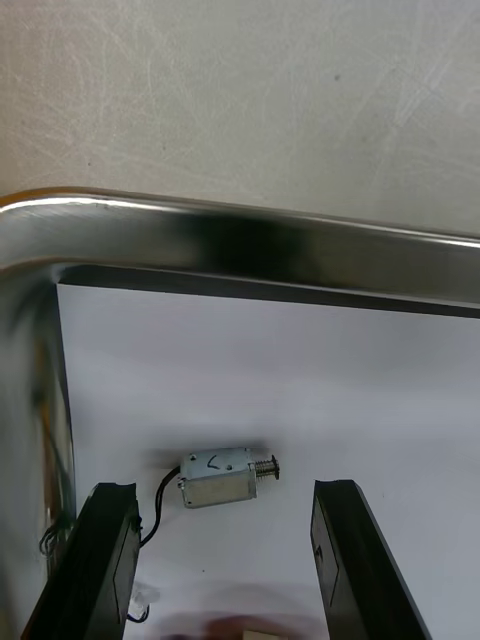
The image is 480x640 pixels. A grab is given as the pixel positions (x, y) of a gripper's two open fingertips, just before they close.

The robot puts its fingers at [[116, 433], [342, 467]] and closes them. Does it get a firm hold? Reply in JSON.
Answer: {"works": false, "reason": "slips"}

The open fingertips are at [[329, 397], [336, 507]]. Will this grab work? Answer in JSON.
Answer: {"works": false, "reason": "misses"}

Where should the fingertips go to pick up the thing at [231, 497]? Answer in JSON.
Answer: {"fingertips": [[214, 418], [220, 521]]}

